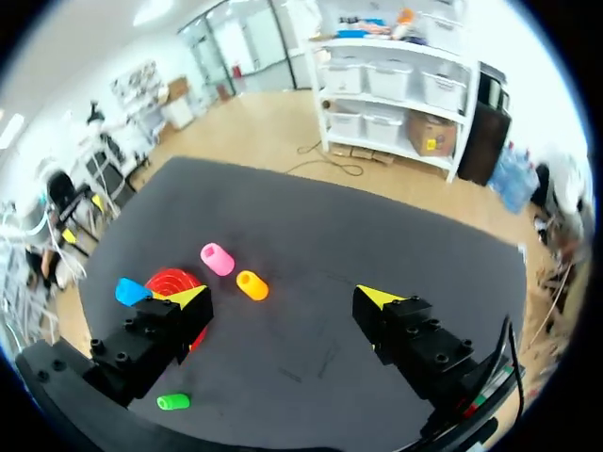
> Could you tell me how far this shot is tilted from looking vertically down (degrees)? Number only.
36
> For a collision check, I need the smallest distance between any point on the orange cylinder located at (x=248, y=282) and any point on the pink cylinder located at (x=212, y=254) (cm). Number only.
5.0
